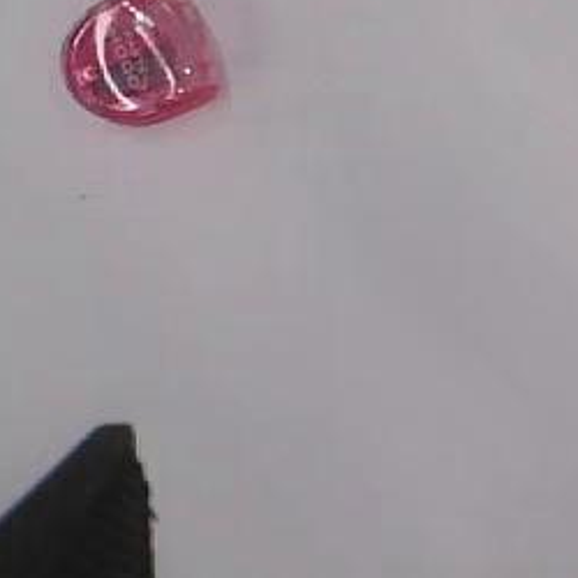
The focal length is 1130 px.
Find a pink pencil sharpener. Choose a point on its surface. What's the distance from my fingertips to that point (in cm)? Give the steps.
Where the fingertips would meet: pixel (374, 452), depth ≈ 12.1 cm
Pink pencil sharpener: pixel (142, 63), depth ≈ 31.8 cm
Ahead = object depth − fingertip depth = 31.8 − 12.1 = 19.7 cm
Right of the fingertips ≈ -6.7 cm
Down from the fingertips ≈ -6.8 cm
Total distance = √(ahead² + right² + down²) = √(19.7² + (-6.7)² + (-6.8)²) = 21.9 cm
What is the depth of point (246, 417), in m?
0.334
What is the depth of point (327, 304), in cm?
33.5
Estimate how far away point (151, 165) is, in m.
0.334
